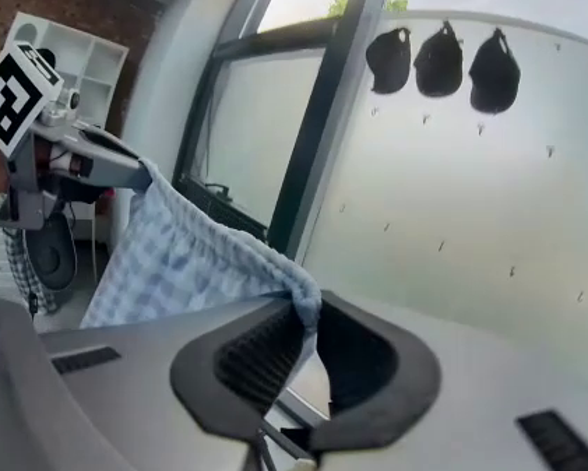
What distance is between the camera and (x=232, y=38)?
91.2 cm

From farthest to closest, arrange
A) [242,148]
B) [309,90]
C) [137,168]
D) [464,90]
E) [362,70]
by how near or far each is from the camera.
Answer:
[242,148], [309,90], [362,70], [464,90], [137,168]

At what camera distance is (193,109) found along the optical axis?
1037 mm

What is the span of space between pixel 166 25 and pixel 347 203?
1722mm

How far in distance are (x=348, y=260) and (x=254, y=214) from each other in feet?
1.31

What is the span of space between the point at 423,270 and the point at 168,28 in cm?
186.3

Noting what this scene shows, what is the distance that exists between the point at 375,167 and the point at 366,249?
245 millimetres

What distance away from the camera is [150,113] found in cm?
89.8

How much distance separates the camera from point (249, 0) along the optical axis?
0.81 metres

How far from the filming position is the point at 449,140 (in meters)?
0.42

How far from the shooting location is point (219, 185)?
0.98 meters

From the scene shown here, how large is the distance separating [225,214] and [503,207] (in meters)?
0.95

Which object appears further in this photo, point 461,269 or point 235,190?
point 235,190

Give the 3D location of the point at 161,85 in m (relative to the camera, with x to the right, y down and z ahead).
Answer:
(-0.738, -0.755, 0.857)

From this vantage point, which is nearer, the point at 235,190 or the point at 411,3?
the point at 411,3

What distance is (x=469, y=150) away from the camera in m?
0.40

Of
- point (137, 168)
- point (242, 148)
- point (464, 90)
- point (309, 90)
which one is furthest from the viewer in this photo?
point (242, 148)

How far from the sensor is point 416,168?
1.597 ft

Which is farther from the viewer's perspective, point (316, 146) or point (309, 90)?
point (309, 90)

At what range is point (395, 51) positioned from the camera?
1.392 feet

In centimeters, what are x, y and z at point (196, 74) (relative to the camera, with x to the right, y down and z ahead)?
(-59.4, -89.3, 94.7)

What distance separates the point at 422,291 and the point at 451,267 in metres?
0.10

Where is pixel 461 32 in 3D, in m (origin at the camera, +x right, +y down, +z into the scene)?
(0.481, -0.557, 0.316)
